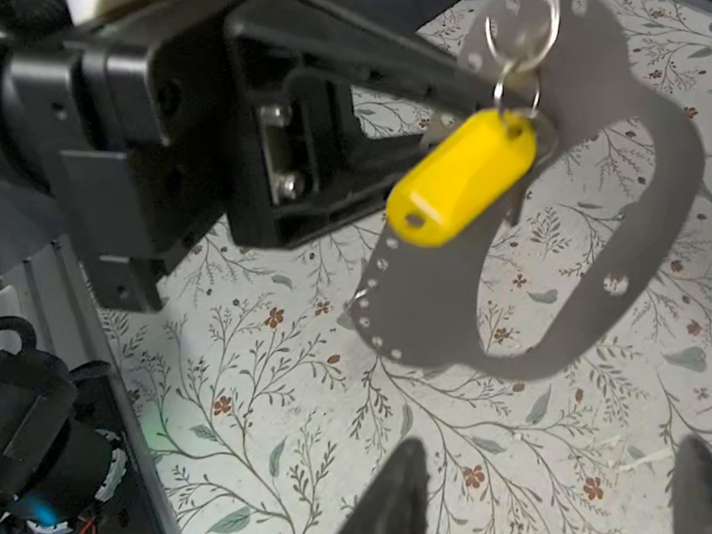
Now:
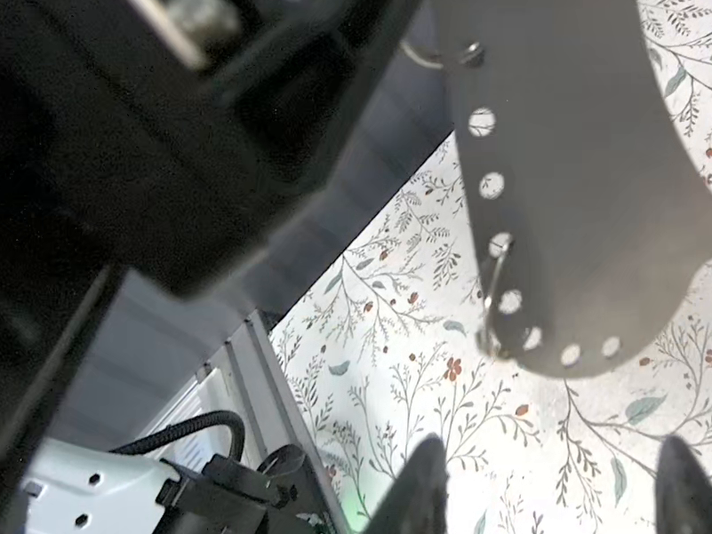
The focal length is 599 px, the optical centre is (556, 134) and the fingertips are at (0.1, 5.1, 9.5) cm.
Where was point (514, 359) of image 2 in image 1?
[336, 319]
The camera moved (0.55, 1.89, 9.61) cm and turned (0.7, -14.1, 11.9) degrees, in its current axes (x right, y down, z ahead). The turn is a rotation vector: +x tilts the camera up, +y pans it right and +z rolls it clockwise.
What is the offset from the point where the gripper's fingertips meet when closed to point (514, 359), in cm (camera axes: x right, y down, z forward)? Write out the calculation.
In image 1: (336, 319)
Lens distortion: small, but non-square pixels can throw off triangulation
Depth ≈ 11.1 cm
Right of the camera ≈ -0.8 cm
Down from the camera ≈ 3.9 cm
Offset = (right, down, depth) − fingertips = (-0.8, 3.9, 11.1) − (0.1, 5.1, 9.5) = (-0.9, -1.2, 1.6) cm
Is that point where the fingertips would close? no
